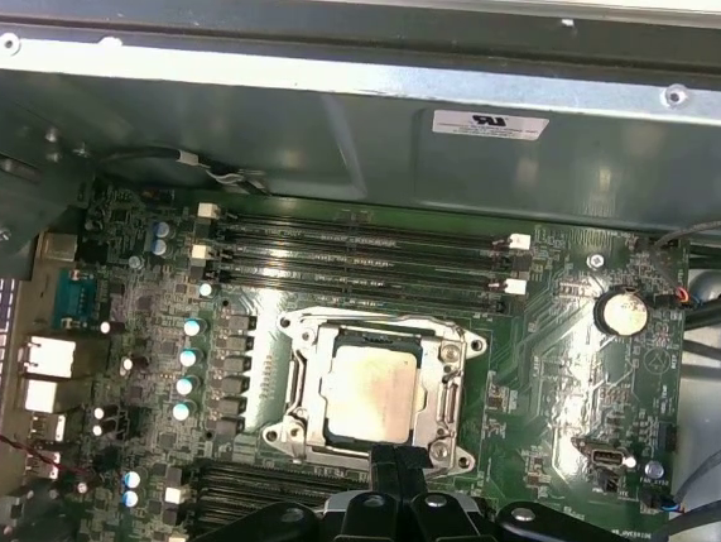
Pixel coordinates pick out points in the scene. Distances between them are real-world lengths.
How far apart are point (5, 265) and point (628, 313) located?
11.18 inches

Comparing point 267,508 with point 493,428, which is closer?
point 267,508

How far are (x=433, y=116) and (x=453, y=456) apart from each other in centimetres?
16.6

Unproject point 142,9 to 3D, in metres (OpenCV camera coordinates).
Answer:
(-0.046, -0.056, 0.106)

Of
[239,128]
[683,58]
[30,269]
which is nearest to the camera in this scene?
[683,58]

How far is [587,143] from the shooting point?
0.143m

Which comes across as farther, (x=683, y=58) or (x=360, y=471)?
(x=360, y=471)

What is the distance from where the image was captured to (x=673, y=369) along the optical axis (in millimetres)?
235

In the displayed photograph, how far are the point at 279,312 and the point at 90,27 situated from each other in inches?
6.45

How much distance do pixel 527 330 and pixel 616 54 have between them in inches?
6.50

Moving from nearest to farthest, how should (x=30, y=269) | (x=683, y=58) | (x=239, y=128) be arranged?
(x=683, y=58) < (x=239, y=128) < (x=30, y=269)

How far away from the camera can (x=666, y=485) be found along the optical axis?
0.231m

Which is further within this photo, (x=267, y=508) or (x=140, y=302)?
(x=140, y=302)

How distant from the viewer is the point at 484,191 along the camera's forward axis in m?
0.208

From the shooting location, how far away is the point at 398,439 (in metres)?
0.235

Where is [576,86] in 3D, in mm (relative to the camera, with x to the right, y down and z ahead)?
(43, -37, 99)

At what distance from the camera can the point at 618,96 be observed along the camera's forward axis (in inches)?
3.85

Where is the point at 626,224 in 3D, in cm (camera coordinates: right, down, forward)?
(12.4, -2.2, 23.0)

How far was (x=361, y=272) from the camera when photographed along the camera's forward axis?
0.820ft

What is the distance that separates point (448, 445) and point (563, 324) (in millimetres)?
81

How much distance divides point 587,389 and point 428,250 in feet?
0.334

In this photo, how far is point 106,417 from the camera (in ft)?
0.811

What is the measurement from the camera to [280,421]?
248 millimetres
